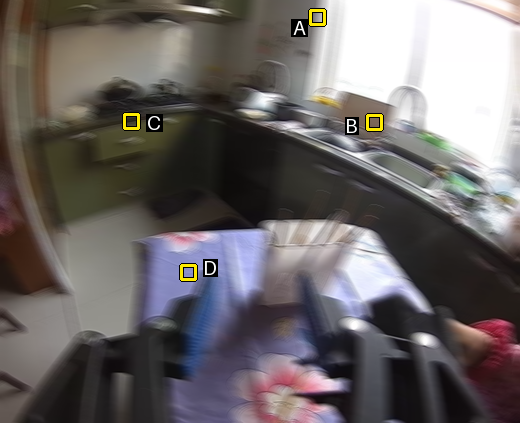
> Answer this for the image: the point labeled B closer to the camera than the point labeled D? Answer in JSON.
{"estimate": false}
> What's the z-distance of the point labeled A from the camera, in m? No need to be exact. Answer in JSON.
{"estimate_m": 1.4}
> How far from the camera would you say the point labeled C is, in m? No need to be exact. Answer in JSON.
{"estimate_m": 1.4}
